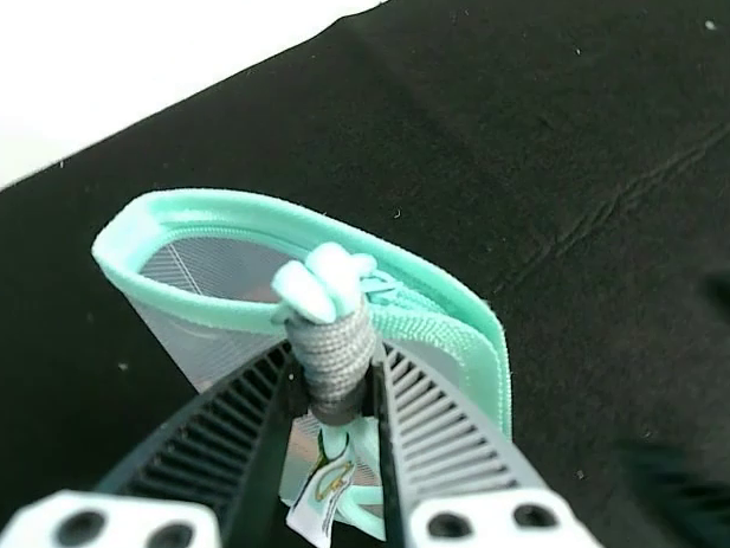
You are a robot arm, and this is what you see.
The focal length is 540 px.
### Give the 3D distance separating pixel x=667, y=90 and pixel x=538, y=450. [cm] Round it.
31

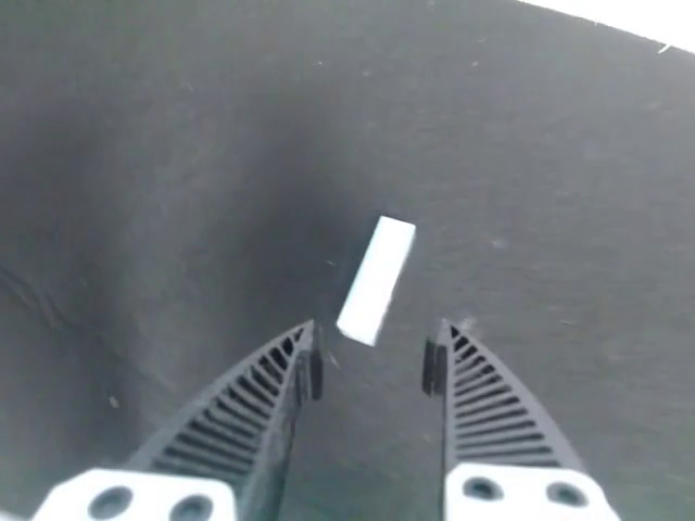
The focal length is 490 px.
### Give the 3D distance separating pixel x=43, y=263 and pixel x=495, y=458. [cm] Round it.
32

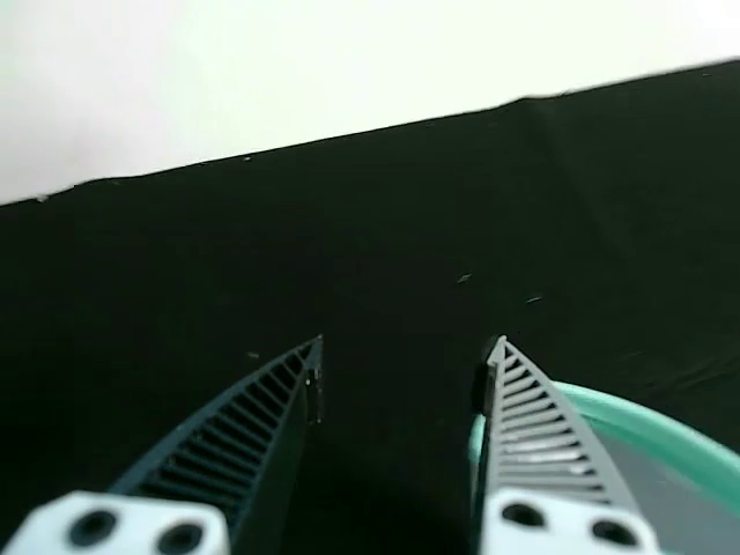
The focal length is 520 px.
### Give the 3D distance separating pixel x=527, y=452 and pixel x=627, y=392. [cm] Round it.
32

